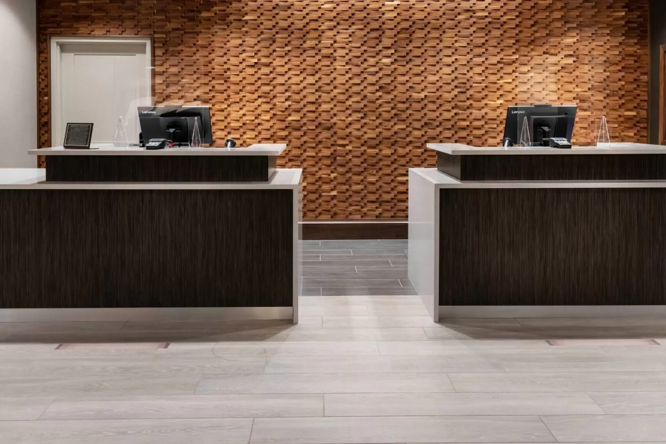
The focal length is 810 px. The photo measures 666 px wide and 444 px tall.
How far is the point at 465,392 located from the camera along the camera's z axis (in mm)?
3673

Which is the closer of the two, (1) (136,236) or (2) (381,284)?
(1) (136,236)

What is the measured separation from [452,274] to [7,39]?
18.0 feet

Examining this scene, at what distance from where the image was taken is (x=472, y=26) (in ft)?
29.7

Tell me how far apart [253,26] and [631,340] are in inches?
230

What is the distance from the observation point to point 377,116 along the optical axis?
920cm

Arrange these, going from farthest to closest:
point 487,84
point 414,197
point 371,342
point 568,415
point 487,84
point 414,197
point 371,342
point 568,415

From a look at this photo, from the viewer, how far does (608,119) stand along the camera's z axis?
9.25 meters

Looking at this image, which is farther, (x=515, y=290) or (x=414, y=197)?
(x=414, y=197)

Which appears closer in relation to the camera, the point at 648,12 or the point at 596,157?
the point at 596,157

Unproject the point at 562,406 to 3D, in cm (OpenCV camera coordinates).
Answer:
(98, 79, 346)

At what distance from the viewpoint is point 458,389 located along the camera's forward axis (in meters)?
3.71

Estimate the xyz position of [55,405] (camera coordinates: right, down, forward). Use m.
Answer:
(-1.19, 0.79, 3.48)

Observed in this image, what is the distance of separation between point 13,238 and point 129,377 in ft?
5.12

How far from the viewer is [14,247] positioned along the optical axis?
495 centimetres

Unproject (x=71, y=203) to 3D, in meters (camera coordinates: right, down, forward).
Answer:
(-1.59, -0.11, 4.95)

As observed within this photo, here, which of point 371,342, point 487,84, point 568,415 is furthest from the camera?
point 487,84

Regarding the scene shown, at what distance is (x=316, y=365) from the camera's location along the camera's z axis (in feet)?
13.6

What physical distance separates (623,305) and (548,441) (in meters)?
2.35

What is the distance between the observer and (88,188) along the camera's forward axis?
4.91m

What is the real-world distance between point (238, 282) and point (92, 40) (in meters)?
5.05

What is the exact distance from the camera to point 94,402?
11.6 ft

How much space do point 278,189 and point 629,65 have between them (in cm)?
584
